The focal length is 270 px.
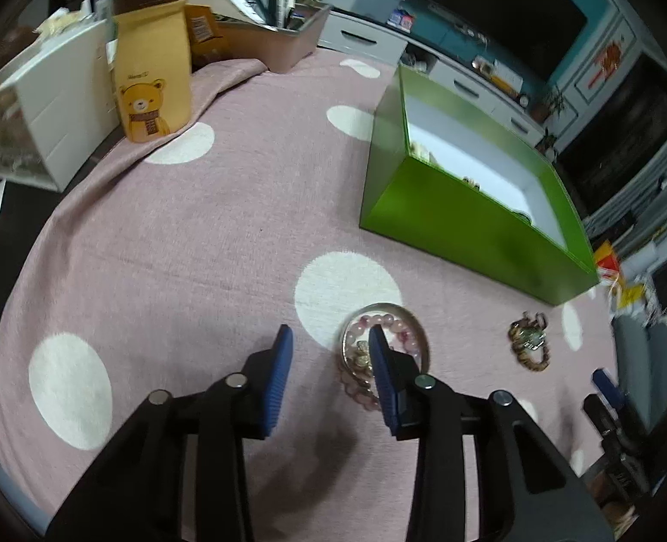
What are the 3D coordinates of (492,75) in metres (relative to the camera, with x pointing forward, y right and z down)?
(1.378, 1.277, -1.534)

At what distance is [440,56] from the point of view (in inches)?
47.67

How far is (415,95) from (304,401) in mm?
329

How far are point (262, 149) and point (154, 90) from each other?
0.108m

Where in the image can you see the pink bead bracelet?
[386, 324]

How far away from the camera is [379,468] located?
12.1cm

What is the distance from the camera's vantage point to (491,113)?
1.505 meters

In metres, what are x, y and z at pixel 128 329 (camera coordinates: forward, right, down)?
(0.111, -0.113, 0.034)

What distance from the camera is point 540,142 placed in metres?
1.693

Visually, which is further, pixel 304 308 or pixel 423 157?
pixel 423 157

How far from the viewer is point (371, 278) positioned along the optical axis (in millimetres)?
175

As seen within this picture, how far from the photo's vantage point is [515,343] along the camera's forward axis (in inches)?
7.39

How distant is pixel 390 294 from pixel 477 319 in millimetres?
84

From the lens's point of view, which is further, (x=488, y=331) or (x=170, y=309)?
(x=488, y=331)

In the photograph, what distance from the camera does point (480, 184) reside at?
28.6 cm

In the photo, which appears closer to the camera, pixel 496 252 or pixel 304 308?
pixel 304 308

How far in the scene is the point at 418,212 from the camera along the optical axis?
0.164 meters

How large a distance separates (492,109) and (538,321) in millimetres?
2047
